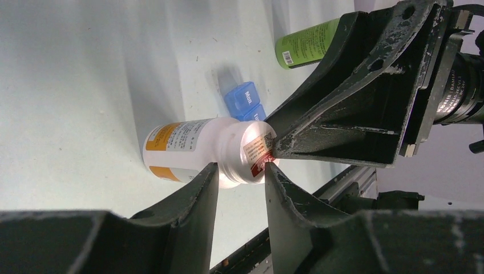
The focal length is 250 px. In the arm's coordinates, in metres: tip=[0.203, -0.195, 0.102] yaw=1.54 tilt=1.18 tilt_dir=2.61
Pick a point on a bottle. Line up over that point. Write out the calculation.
Bottle: at (222, 140)
Where the gripper would land: (241, 168)
Gap right in the image ≈ -0.009 m
Gap up in the image ≈ 0.018 m
Image right, in the arm's axes = (cos(yaw), sin(yaw)) = (cos(1.54), sin(1.54)) = (0.031, 1.000)
Image up, in the arm's axes = (-sin(yaw), cos(yaw)) = (-1.000, 0.031)
Move = gap right × image right + gap up × image up = -0.009 × (0.031, 1.000) + 0.018 × (-1.000, 0.031) = (-0.018, -0.008) m
New position = tip + move = (0.203, -0.195) + (-0.018, -0.008) = (0.185, -0.203) m
Distance to move = √((-0.018)² + (-0.008)²) = 0.01970 m
Lined up already (within 0.02 m)? 0.01970 < 0.02, so yes
